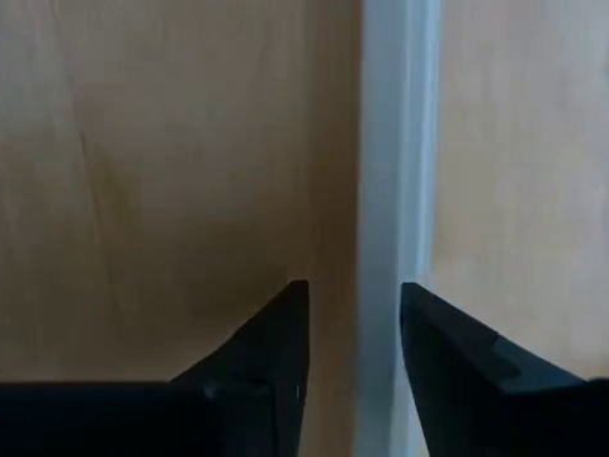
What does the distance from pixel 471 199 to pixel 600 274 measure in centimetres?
10.8

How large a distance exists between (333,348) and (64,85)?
9.6 centimetres

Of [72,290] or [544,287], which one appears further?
[544,287]

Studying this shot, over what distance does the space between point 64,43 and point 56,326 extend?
59mm

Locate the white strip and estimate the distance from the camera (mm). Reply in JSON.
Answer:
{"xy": [396, 152], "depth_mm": 127}

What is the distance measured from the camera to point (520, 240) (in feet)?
0.556

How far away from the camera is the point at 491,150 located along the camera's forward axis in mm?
155

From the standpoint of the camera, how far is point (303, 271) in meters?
0.115

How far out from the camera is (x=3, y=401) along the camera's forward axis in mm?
36

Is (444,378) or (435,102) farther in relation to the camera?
(435,102)

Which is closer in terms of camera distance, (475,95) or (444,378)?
(444,378)

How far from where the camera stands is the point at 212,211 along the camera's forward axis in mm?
101

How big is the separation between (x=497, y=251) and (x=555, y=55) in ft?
0.279

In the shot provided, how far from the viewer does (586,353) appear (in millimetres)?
203

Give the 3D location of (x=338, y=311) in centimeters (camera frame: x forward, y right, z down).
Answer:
(12.4, 1.0, 2.5)

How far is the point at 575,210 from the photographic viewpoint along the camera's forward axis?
0.620 ft

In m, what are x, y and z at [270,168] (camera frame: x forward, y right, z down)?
(0.108, -0.009, -0.016)

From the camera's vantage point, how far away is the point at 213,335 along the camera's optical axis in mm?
105
